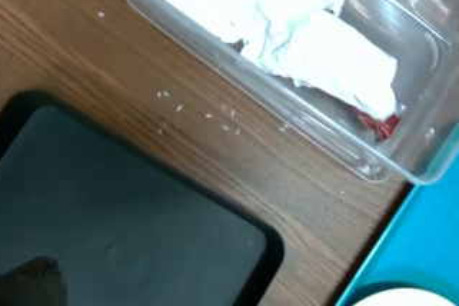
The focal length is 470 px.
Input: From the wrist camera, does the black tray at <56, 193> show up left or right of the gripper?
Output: Left for the black tray at <56, 193>.
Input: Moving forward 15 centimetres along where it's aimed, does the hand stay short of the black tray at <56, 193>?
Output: yes
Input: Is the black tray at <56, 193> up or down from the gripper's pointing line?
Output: It's down in the gripper's frame.
